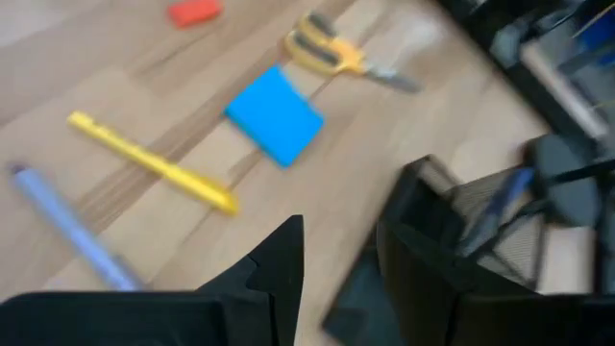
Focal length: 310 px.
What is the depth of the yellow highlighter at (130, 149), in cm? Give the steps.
Physical size ≈ 13.8 cm
Opposite edges: (68, 117), (238, 206)
Size in the image = √((238 - 68)² + (206 - 117)²) = 192 px
Distance = focal length × physical size / size in the image = 310 × 13.8 / 192 = 22.3 cm
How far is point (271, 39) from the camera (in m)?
0.332
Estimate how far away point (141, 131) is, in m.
0.244
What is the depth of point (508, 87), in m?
0.533
